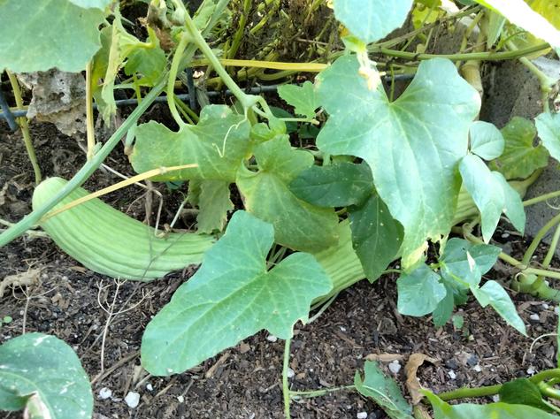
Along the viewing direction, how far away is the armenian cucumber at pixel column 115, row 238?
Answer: The z-distance from the camera to the armenian cucumber at pixel column 115, row 238 is 92.4 cm.
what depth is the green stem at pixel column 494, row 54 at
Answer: The distance between the lens and the green stem at pixel column 494, row 54 is 100.8 cm.
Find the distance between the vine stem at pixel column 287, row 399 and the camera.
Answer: The vine stem at pixel column 287, row 399 is at a depth of 82.8 cm.
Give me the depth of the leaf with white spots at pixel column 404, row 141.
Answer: In camera coordinates, the leaf with white spots at pixel column 404, row 141 has a depth of 77.8 cm.
